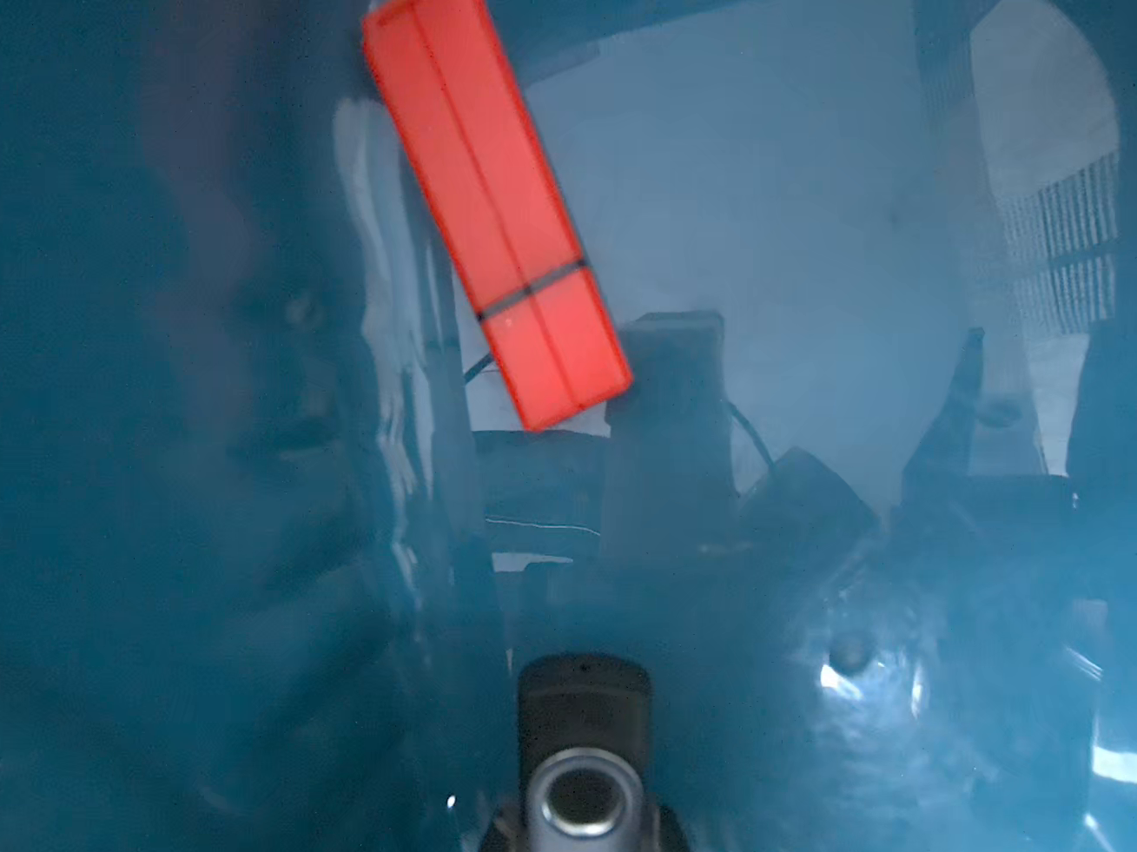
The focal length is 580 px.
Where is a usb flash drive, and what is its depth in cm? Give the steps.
Position in the image: (495, 207)
Edge pixels: (438, 226), (555, 180)
Apparent size = √((555 - 438)² + (226 - 180)²) = 126 px
True size ≈ 1.6 cm
Depth = focal length × true size / apparent size = 580 × 1.6 / 126 = 7.4 cm
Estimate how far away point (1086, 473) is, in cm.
7.8
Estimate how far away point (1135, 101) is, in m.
0.069
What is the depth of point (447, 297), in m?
0.082
